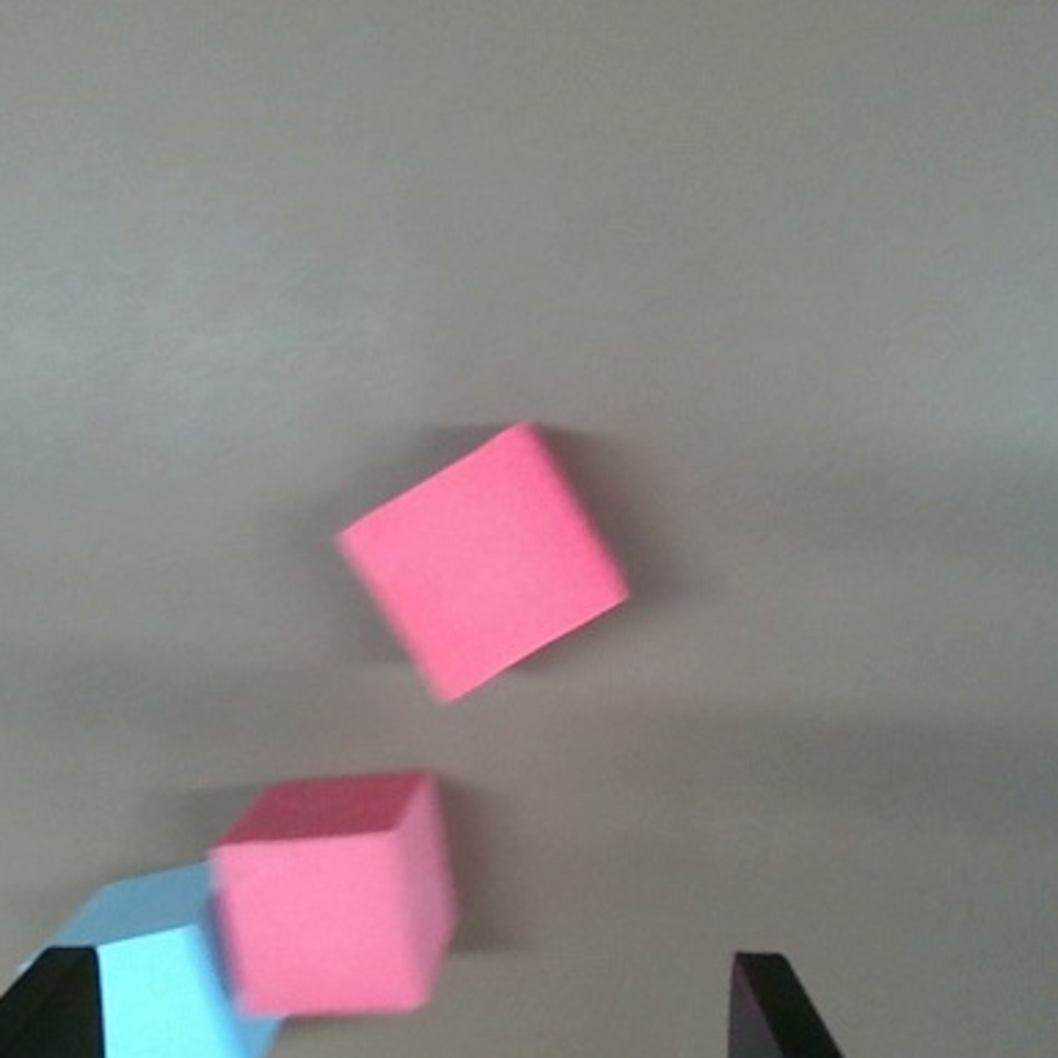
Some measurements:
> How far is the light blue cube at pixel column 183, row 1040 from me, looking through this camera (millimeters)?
347 millimeters.
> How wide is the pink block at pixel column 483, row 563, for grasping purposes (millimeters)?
65 millimeters.
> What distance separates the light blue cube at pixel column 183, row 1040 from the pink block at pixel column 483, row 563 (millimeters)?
186 millimeters.
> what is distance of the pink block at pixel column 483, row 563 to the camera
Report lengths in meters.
0.310 meters.
